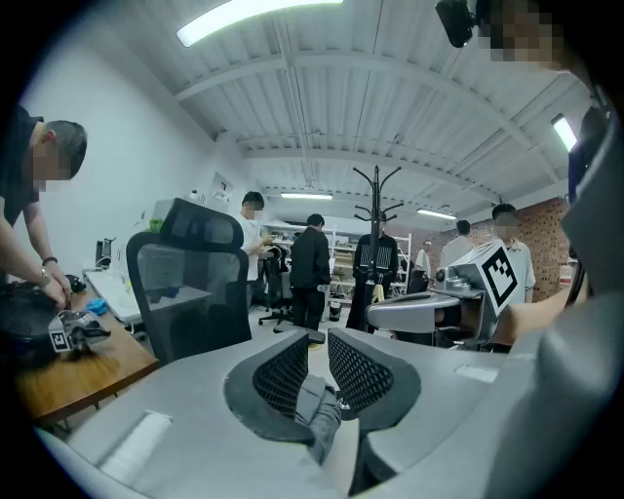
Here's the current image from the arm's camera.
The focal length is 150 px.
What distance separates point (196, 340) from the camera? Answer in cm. Roughly 36.7 centimeters.
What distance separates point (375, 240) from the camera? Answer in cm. Roughly 81.7 centimeters.
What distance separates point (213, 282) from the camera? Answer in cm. Roughly 50.5 centimeters.
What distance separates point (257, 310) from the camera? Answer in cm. Roughly 235.4 centimeters.
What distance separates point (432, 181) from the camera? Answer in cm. Roughly 222.8 centimeters.
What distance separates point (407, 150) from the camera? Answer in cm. Roughly 172.0 centimeters.
